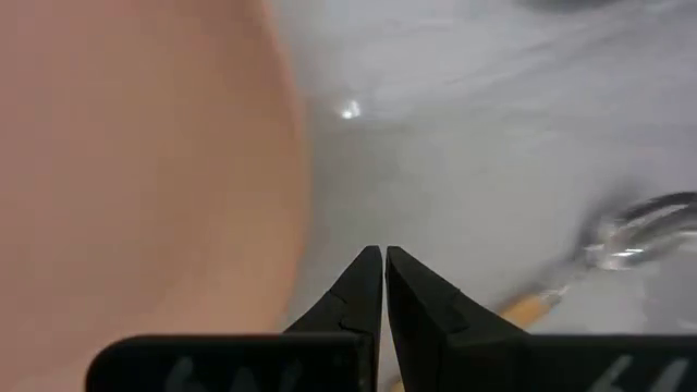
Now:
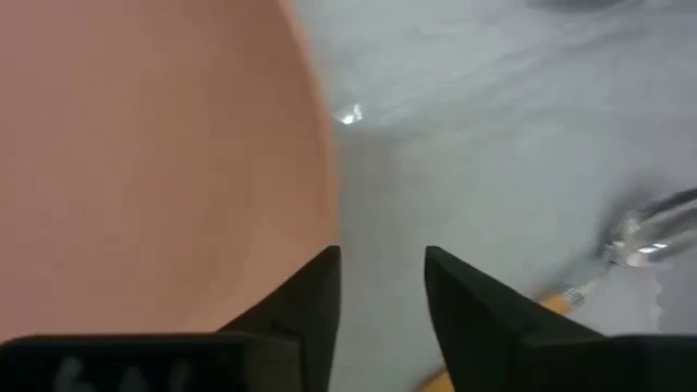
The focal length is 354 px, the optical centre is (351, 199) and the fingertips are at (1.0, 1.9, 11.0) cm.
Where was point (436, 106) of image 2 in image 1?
[431, 104]
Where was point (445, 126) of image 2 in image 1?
[440, 125]
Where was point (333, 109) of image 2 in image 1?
[330, 103]
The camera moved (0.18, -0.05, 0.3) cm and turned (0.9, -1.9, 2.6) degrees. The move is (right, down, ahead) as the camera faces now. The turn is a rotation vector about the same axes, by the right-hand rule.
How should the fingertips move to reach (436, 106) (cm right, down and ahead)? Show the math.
Same point in image 1: (431, 104)
Lens distortion: small
With the camera's turn undone = (431, 104) rotated by (-0.9, 1.9, -2.6) degrees = (439, 105)
Parallax in x = 439 - 436 = 3 px, too small to triangulate
Estimated depth ≈ 15.6 cm
Right of the camera = (x - centre x) * depth / focal length = (436 - 351) * 15.6 / 354 = 3.7 cm
Down from the camera = (y - centre y) * depth / focal length = (106 - 199) * 15.6 / 354 = -4.1 cm
Offset = (right, down, depth) - fingertips = (3.7, -4.1, 15.6) - (1.0, 1.9, 11.0) = (2.7, -6.0, 4.6) cm
Between the fingers? no
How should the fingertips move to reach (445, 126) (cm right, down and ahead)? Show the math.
Same point in image 1: (440, 125)
Lens distortion: small
With the camera's turn undone = (440, 125) rotated by (-0.9, 1.9, -2.6) degrees = (449, 126)
Parallax in x = 449 - 445 = 4 px, too small to triangulate
Estimated depth ≈ 16.0 cm
Right of the camera = (x - centre x) * depth / focal length = (445 - 351) * 16.0 / 354 = 4.2 cm
Down from the camera = (y - centre y) * depth / focal length = (126 - 199) * 16.0 / 354 = -3.3 cm
Offset = (right, down, depth) - fingertips = (4.2, -3.3, 16.0) - (1.0, 1.9, 11.0) = (3.2, -5.2, 5.0) cm
Between the fingers? no
